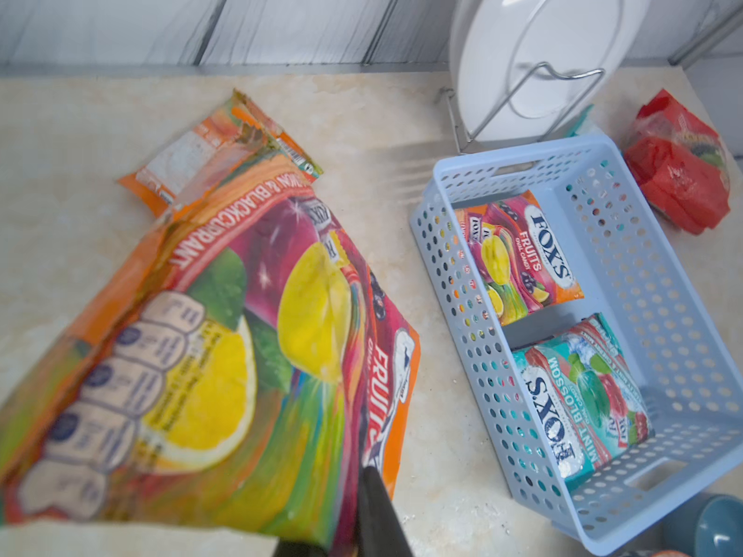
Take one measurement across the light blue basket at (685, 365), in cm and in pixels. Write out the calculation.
Physical size: about 26.0 cm
Edges: (471, 386), (683, 270)
Size in the image = sqrt((683 - 471)^2 + (386 - 270)^2) = 242 px
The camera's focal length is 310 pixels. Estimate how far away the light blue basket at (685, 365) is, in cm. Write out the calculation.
Distance = focal length * physical size / size in the image = 310 * 26.0 / 242 = 33.3 cm
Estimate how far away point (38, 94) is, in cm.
32.0
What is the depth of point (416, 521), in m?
0.290
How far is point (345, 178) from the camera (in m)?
0.370
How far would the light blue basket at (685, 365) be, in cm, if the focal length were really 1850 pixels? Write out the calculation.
Distance = focal length * physical size / size in the image = 1850 * 26.0 / 242 = 198.8 cm
